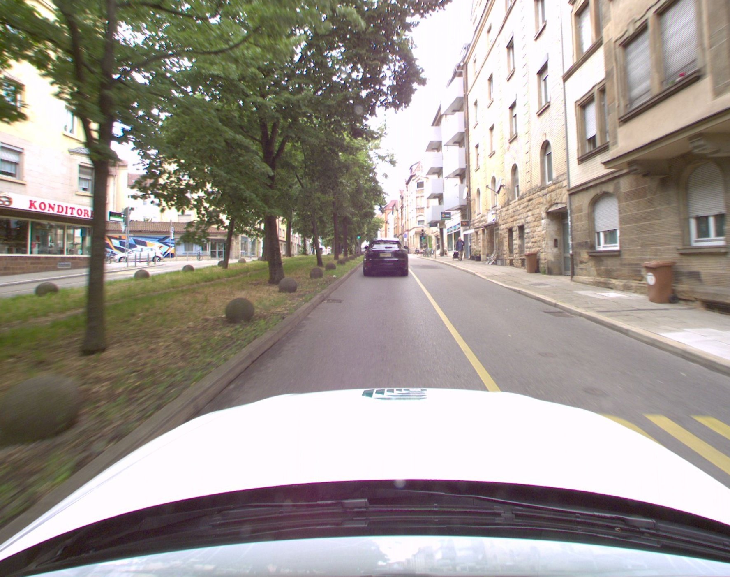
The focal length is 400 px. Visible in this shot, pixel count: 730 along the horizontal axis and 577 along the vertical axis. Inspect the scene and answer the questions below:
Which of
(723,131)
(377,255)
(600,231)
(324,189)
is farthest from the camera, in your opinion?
(377,255)

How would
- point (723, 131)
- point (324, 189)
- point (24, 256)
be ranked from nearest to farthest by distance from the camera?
1. point (723, 131)
2. point (324, 189)
3. point (24, 256)

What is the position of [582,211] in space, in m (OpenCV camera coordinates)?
(7.29, -2.53, 12.62)

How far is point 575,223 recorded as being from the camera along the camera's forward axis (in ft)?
43.2

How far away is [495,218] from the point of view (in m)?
23.3

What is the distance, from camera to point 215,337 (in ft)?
19.2

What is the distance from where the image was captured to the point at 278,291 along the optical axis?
10954mm

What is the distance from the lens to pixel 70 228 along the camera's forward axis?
85.2 ft

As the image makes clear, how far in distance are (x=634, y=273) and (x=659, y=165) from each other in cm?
294

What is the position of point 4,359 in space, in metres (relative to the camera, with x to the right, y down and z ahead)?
(-4.26, 0.79, 5.19)

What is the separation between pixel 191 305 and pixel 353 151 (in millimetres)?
9767

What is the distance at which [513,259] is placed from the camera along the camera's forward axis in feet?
67.0

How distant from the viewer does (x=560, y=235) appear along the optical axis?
15.5 metres

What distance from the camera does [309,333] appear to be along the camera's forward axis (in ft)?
22.6

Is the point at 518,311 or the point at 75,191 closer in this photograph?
the point at 518,311

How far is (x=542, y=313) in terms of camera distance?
8.55 m

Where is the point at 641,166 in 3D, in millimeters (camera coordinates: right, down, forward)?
(6386, -2756, 8486)

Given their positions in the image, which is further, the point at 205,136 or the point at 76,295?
the point at 76,295

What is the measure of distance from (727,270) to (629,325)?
2.63 m

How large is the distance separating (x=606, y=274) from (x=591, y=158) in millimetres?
3611

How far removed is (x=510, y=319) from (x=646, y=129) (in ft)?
16.9

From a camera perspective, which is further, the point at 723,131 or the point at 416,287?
the point at 416,287

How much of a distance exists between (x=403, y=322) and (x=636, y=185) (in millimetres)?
7370
